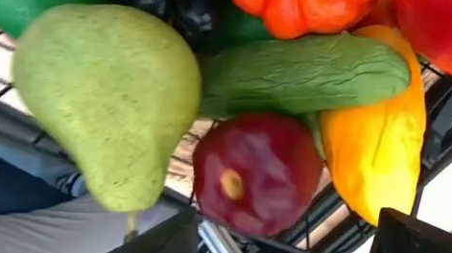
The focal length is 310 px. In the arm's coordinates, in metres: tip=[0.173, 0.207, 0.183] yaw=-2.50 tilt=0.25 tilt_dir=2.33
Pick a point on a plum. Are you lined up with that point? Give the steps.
Plum: pixel (257, 173)
Where the gripper would land: (282, 145)
Offset right in the picture ≈ -0.012 m
Offset up in the picture ≈ -0.010 m
Picture right, in the arm's axes = (cos(yaw), sin(yaw)) = (cos(-2.50), sin(-2.50)) = (-0.801, -0.598)
Picture up, in the arm's axes = (-sin(yaw), cos(yaw)) = (0.598, -0.801)
Move = offset right × picture right + offset up × picture up = -0.012 × (-0.801, -0.598) + (-0.010) × (0.598, -0.801) = (0.004, 0.015) m
New position = tip + move = (0.173, 0.207) + (0.004, 0.015) = (0.177, 0.222) m
Distance to move = √(0.004² + 0.015²) = 0.016 m
Lined up (within 0.02 m)? 0.016 < 0.02, so yes
